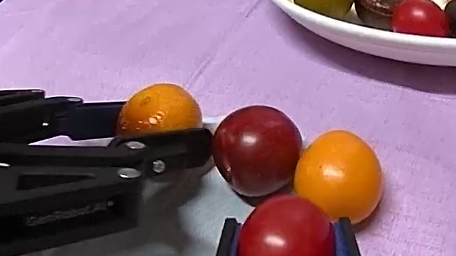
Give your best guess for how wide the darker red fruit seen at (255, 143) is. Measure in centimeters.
3.6 cm

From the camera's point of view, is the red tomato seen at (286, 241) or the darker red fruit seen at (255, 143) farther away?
The darker red fruit

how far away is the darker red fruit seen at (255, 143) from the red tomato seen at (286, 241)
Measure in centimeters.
6.6 cm

